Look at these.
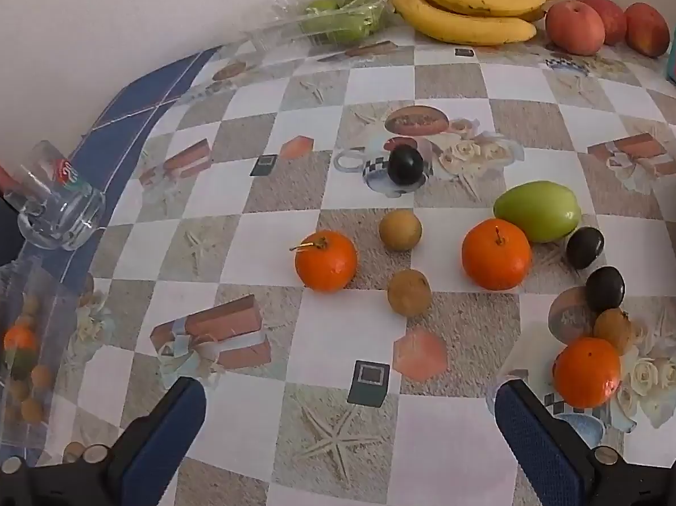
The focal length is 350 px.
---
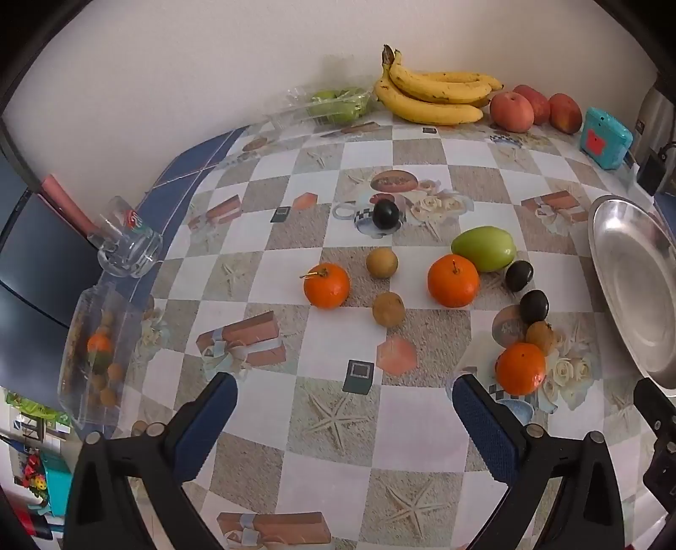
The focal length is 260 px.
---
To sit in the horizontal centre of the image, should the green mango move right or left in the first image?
left
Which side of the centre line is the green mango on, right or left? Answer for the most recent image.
right
